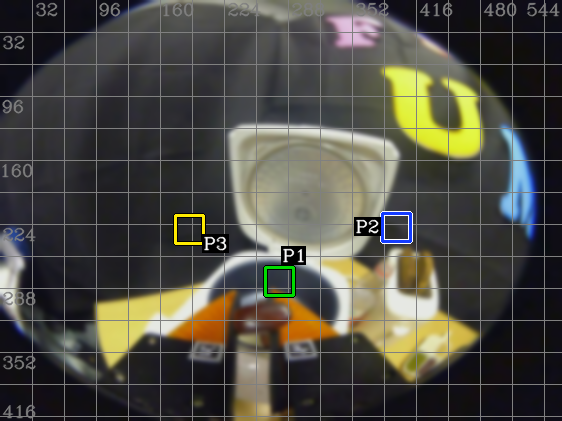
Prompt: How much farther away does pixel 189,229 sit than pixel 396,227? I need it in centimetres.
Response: 44.5 cm.

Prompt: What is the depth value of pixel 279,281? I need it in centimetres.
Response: 28.7 cm.

